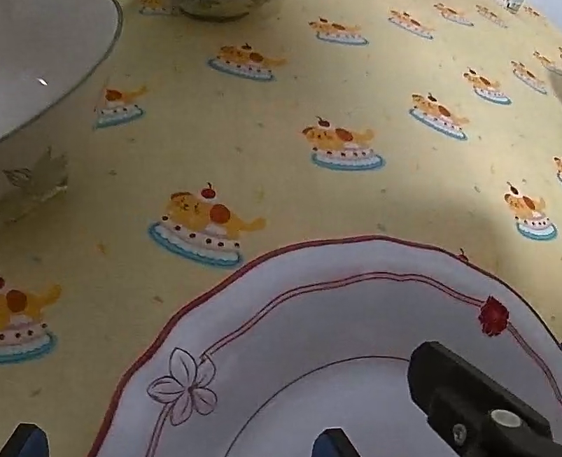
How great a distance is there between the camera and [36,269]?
141mm

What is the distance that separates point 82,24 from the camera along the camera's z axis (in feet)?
0.439

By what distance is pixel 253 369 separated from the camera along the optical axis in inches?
4.67

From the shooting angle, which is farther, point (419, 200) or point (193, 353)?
point (419, 200)

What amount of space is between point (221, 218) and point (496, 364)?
4.63 inches

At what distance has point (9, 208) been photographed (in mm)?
115

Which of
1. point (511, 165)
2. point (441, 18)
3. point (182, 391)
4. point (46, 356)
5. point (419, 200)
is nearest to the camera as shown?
point (182, 391)

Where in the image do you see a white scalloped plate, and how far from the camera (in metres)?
(245, 360), 0.117 metres

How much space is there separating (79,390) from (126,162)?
0.100 metres

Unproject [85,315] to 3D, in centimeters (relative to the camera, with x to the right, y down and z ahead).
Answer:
(-6.8, 2.9, 13.6)

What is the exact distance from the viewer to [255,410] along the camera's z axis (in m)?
0.120

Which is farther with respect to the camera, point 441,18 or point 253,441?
point 441,18

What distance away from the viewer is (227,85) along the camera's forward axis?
21.8cm

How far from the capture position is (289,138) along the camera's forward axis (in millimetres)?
202

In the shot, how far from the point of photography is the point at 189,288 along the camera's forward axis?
15.0 cm

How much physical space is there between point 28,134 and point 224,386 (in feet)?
0.282

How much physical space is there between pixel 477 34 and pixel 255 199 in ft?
1.012

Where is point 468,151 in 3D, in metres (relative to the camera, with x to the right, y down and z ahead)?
(0.109, -0.048, 0.230)
